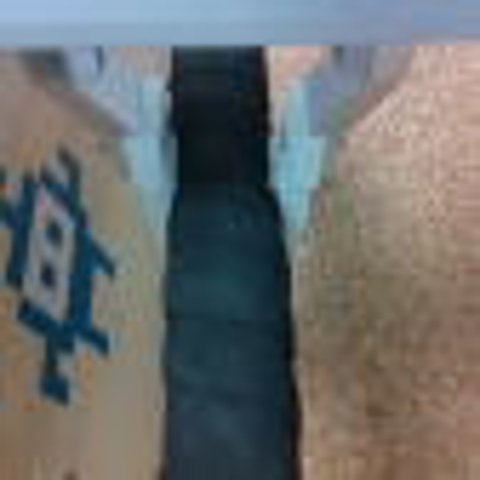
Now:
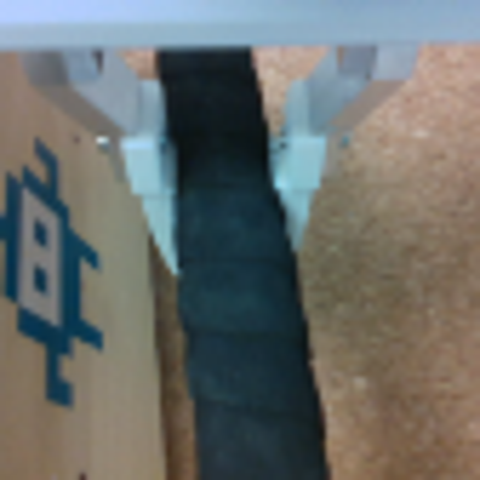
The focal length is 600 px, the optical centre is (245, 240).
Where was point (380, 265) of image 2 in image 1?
out of view
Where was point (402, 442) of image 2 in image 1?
out of view
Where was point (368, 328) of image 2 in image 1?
out of view
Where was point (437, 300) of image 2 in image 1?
out of view
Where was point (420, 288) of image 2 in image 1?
out of view
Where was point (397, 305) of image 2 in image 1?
out of view
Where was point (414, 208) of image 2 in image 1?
out of view
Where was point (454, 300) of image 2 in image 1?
out of view
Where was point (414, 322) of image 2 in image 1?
out of view
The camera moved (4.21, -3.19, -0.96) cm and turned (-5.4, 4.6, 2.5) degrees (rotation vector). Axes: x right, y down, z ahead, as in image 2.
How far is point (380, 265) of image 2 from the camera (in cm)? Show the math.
Match in image 1: out of view, so can't triangulate
Depth by eye ≈ 29.3 cm
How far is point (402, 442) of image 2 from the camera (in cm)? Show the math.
Match in image 1: out of view, so can't triangulate
Depth by eye ≈ 25.9 cm
